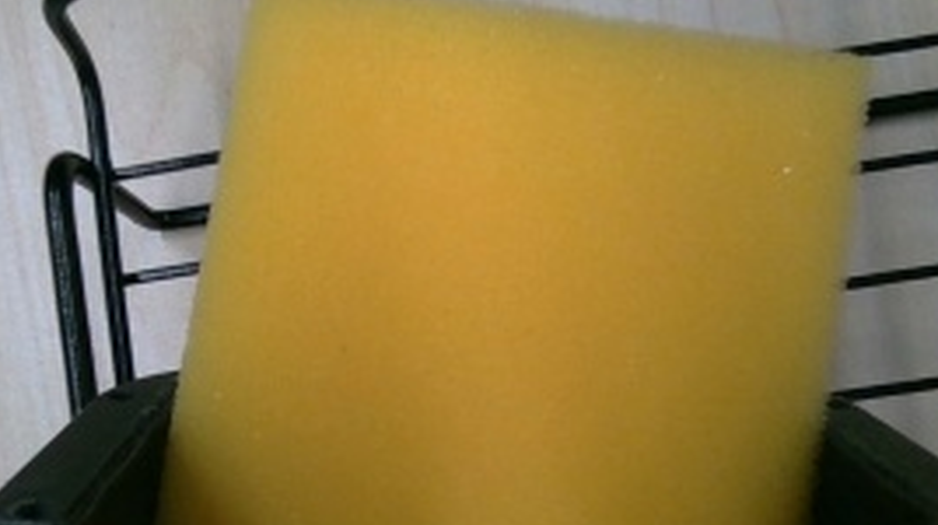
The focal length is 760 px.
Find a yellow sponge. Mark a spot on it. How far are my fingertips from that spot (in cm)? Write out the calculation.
Where the fingertips would meet: at (447, 404), depth ≈ 11.2 cm
Yellow sponge: at (498, 400), depth ≈ 7.6 cm
Forward = object depth - fingertip depth = 7.6 - 11.2 = -3.6 cm
Right of the fingertips ≈ 0.2 cm
Down from the fingertips ≈ -0.2 cm
Straight-line distance = √(forward² + right² + down²) = √((-3.6)² + 0.2² + (-0.2)²) = 3.6 cm
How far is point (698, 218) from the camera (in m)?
0.073
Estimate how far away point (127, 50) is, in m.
0.159
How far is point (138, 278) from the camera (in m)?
0.147
